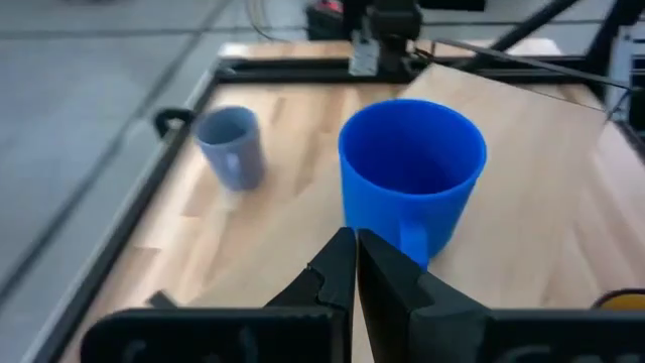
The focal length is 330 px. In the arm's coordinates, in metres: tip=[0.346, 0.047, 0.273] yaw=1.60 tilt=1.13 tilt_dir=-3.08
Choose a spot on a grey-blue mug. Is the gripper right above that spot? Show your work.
Grey-blue mug: pixel (227, 127)
Going straight down, the gripper lands: below the picture
Error right in the picture ≈ -0.168 m
Error up in the picture ≈ 0.333 m
Picture right, in the arm's axes = (cos(yaw), sin(yaw)) = (cos(1.60), sin(1.60)) = (-0.029, 1.000)
Picture up, in the arm's axes = (-sin(yaw), cos(yaw)) = (-1.000, -0.029)
Move = error right × picture right + error up × picture up = -0.168 × (-0.029, 1.000) + 0.333 × (-1.000, -0.029) = (-0.328, -0.178) m
Goal = tip + move = (0.346, 0.047) + (-0.328, -0.178) = (0.018, -0.131) m
Distance to move = √((-0.328)² + (-0.178)²) = 0.373 m
Lined up (within 0.02 m)? 0.373 ≥ 0.02, so no
